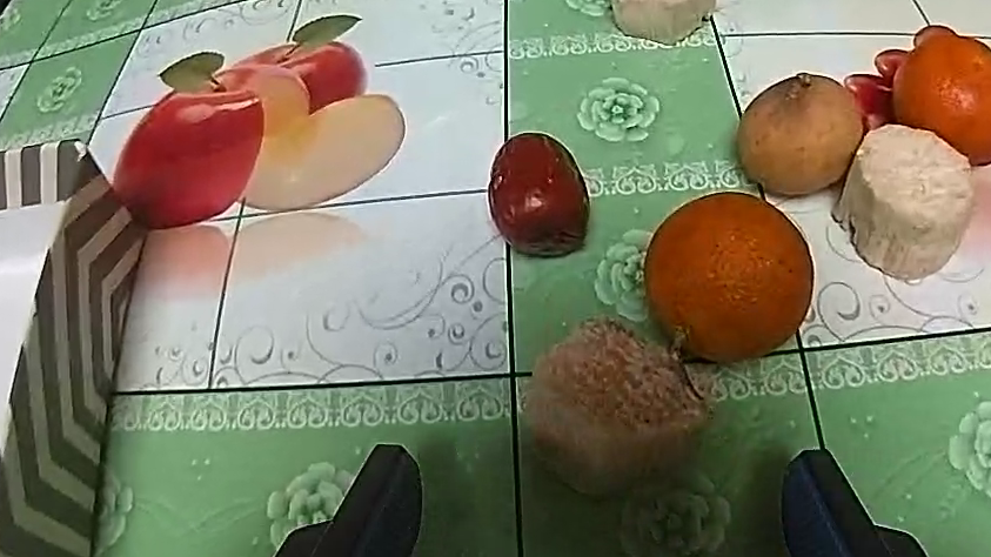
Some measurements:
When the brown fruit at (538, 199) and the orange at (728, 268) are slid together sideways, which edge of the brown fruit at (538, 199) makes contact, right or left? right
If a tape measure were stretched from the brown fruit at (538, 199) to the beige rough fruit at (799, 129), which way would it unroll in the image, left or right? right
